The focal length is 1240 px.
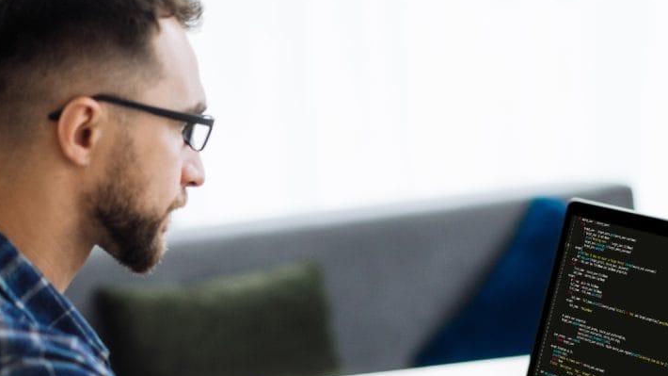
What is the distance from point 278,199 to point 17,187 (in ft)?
6.13

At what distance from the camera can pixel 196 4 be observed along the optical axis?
141cm

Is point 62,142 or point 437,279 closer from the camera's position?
point 62,142

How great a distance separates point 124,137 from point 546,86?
89.2 inches

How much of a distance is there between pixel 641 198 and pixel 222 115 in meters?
1.29

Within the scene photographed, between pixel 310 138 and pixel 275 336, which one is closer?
pixel 275 336

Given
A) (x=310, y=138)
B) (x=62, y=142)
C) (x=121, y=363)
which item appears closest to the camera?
(x=62, y=142)

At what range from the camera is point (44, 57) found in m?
1.27

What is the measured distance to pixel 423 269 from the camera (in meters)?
2.84

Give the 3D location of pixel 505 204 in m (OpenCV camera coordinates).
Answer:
(0.41, 0.04, 2.94)

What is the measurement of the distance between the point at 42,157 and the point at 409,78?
204 centimetres

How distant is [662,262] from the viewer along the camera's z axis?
4.43 ft

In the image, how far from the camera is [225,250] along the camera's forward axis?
8.79 ft

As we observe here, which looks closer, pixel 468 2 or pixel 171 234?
pixel 171 234

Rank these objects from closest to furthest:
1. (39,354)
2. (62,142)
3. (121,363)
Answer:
(39,354)
(62,142)
(121,363)

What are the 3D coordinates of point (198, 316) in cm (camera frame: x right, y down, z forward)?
(-28, 27, 256)

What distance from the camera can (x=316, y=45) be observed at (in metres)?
3.12

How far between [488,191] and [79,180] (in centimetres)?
184

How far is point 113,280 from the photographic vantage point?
255 cm

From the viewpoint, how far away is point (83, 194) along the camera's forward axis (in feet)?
4.16

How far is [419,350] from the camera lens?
2.83 metres

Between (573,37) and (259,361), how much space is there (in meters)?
1.38

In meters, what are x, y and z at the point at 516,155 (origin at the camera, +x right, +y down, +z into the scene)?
(0.50, -0.09, 3.36)
